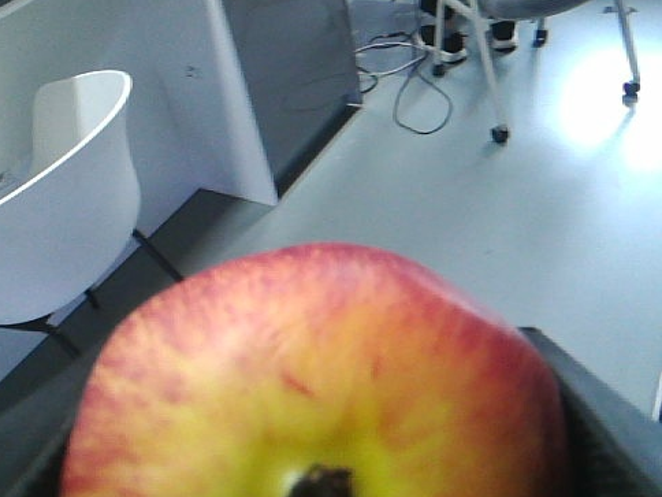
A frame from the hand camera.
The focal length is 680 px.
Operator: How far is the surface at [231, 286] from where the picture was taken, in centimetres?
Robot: Maybe 9.0 cm.
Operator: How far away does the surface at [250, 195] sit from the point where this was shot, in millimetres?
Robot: I'd say 2153 mm.
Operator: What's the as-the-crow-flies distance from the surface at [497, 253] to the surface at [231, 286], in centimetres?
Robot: Straight line: 177.0 cm.
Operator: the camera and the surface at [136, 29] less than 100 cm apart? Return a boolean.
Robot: false
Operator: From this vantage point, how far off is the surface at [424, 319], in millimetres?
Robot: 87 mm.
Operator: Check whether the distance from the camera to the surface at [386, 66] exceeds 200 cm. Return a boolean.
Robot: true
